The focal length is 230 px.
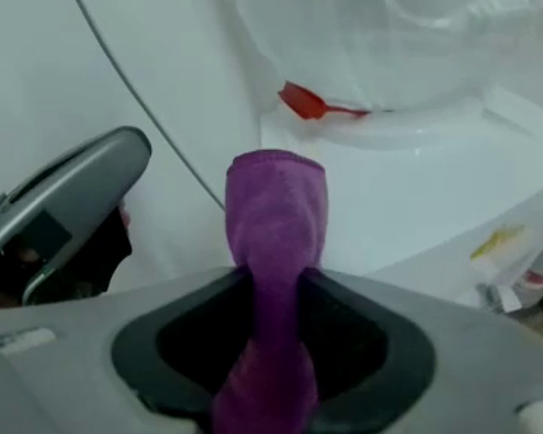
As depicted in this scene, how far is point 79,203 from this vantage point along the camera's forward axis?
88mm

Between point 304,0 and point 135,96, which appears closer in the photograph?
point 304,0

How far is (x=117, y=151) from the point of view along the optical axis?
99 millimetres

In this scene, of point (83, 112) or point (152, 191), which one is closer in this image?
point (83, 112)

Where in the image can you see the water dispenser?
(443, 167)

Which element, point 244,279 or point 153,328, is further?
point 244,279

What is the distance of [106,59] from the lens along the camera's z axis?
0.786ft

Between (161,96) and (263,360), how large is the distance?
0.35 m

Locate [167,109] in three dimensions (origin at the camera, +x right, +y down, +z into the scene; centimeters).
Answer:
(-16.4, -15.7, 30.7)

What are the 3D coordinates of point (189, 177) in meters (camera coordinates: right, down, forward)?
(-0.145, -0.065, 0.390)

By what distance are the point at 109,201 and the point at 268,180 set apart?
0.259ft

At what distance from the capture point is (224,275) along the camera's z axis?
0.10 meters

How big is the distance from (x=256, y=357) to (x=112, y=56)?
0.39 meters

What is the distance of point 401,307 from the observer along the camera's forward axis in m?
0.07

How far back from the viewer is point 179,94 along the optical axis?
0.29m

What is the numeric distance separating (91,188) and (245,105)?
0.923ft

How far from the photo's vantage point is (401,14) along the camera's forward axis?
6.9 centimetres

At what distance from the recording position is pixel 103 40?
22.0 cm
